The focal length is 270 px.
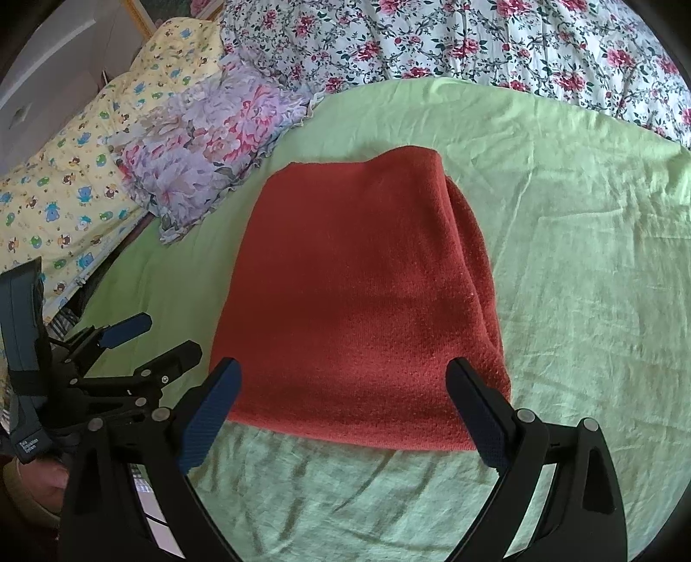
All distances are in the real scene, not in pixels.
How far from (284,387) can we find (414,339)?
9.8 cm

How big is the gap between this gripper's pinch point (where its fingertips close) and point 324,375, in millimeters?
52

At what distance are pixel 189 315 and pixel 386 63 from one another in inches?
20.16

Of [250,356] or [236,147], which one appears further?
[236,147]

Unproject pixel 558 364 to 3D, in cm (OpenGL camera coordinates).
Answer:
(16.0, -5.9, -14.1)

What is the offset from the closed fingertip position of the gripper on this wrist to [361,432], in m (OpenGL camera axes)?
(0.011, -0.057, -0.020)

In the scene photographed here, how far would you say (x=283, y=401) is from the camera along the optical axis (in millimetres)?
175

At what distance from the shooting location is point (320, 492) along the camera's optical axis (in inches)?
6.02

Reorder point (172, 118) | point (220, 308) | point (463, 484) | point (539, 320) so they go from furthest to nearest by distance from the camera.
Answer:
point (172, 118)
point (220, 308)
point (539, 320)
point (463, 484)

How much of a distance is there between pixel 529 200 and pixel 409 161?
0.443ft

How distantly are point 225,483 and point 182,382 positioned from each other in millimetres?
133

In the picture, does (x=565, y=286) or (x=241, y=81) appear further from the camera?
(x=241, y=81)

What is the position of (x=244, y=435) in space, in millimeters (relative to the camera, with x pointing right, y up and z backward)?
(-88, -135, -198)

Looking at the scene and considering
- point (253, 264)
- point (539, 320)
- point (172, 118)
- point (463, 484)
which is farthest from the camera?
point (172, 118)

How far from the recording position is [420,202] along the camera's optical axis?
0.671ft

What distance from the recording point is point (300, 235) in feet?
0.80

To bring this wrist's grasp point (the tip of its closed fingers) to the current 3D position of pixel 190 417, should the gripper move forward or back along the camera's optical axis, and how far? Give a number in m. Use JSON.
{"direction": "back", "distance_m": 0.064}

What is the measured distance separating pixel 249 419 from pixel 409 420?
12.4 cm

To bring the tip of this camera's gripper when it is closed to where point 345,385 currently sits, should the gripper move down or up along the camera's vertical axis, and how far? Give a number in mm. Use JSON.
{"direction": "down", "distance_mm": 30}

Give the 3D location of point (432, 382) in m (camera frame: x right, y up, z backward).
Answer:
(0.055, -0.059, -0.148)

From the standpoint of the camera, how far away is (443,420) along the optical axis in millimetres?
135

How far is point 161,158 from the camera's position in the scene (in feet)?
1.20

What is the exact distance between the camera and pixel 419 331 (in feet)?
0.52

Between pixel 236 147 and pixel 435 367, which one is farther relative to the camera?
pixel 236 147

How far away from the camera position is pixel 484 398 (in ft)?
0.25

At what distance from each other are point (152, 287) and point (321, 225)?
0.34 meters

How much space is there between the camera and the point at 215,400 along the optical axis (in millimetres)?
81
